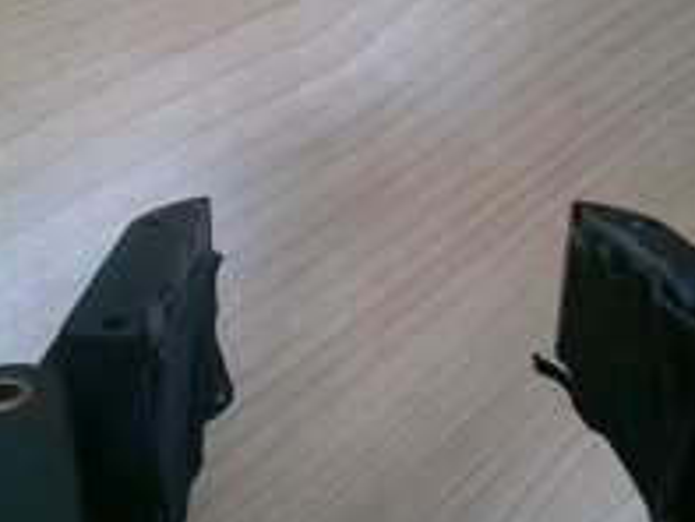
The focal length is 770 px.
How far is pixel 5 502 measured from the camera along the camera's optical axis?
0.187 feet

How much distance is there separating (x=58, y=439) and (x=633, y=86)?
0.185 metres

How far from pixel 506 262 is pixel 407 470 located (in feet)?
0.174

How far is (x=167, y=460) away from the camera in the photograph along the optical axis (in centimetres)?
8.0

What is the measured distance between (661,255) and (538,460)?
0.284ft

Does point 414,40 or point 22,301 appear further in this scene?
point 414,40

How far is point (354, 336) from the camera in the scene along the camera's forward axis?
0.157m

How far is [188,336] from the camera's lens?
90 millimetres

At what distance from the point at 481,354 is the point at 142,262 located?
0.097m

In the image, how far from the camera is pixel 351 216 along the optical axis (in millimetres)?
165

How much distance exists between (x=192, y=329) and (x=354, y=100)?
0.318 feet

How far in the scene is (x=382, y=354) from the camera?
0.158 meters

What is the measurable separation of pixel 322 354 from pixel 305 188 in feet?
0.117

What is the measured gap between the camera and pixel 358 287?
0.161m

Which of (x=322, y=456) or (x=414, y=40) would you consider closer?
(x=322, y=456)

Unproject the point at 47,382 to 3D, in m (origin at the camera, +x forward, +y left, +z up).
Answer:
(0.071, 0.028, -0.012)

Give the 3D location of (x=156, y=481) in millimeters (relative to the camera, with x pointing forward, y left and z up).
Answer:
(77, 19, -22)

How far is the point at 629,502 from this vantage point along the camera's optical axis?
16.8 cm

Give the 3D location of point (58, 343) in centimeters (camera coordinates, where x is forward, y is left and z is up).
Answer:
(7.4, 2.8, -0.8)

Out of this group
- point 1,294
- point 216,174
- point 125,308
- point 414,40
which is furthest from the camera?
point 414,40

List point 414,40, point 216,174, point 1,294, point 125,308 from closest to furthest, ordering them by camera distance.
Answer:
1. point 125,308
2. point 1,294
3. point 216,174
4. point 414,40

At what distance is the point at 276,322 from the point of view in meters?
0.153

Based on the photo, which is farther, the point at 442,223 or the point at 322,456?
the point at 442,223
